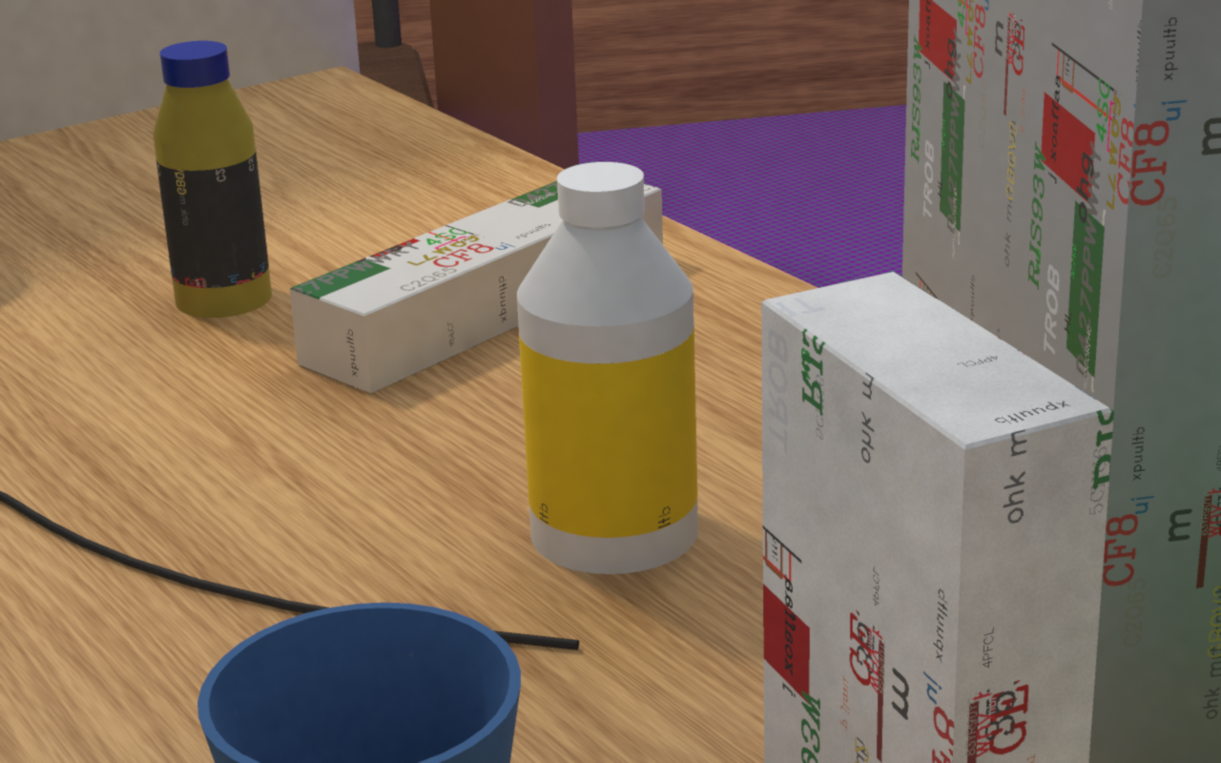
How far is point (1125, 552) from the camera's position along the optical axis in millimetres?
601

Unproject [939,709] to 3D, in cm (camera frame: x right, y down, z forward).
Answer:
(7.6, 7.6, 49.6)

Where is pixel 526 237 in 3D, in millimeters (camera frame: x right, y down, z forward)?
(-38, -66, 971)

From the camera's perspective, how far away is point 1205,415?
0.586m

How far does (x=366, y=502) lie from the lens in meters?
0.826

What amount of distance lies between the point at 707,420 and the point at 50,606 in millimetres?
275

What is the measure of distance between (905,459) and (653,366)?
0.852ft

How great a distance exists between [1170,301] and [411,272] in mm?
439

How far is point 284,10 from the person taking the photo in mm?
1321

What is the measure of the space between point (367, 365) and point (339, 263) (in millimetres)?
156

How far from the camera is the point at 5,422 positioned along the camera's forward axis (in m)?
0.901

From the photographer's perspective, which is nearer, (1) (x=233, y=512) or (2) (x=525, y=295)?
(2) (x=525, y=295)

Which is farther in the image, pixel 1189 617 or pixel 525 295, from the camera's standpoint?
pixel 525 295

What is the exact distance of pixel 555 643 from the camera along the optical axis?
724 millimetres

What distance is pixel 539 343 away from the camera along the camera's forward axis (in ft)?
2.434

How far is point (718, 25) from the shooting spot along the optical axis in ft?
11.073

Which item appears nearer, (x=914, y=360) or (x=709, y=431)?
(x=914, y=360)
